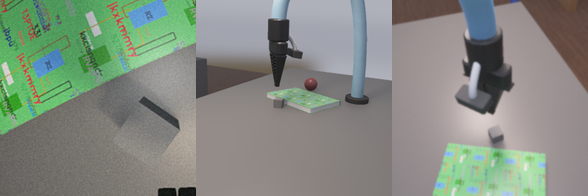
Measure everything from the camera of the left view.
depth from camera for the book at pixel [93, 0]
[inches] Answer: 6.2
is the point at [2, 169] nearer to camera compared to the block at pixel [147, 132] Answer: No.
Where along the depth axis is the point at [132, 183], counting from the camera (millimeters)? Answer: 183
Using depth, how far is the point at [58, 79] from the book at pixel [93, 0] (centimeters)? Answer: 5.7
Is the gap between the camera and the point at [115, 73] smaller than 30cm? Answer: Yes.
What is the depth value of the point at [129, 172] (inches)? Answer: 7.2
